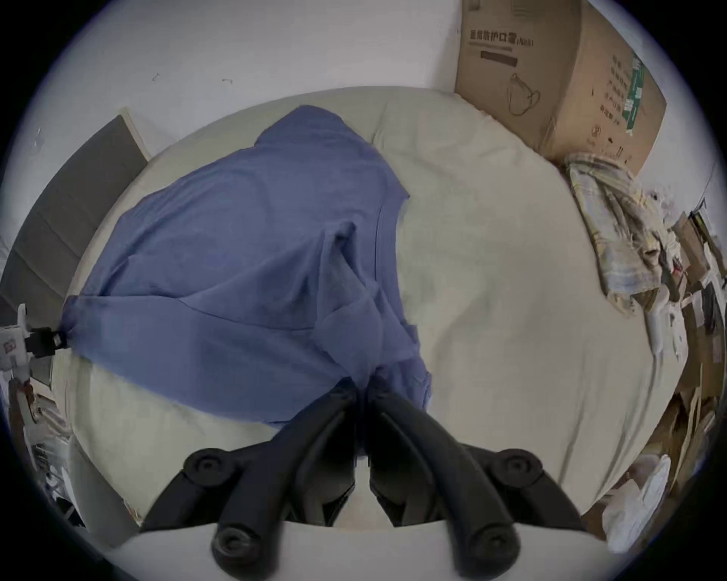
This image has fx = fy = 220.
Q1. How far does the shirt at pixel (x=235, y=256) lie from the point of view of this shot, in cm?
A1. 19.5

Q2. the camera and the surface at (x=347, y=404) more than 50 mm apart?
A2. yes

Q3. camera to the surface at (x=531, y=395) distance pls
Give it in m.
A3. 0.122

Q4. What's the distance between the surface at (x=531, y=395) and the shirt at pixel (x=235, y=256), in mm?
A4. 298

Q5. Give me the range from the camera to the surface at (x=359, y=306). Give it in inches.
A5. 6.3

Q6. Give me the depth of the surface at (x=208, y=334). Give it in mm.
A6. 162

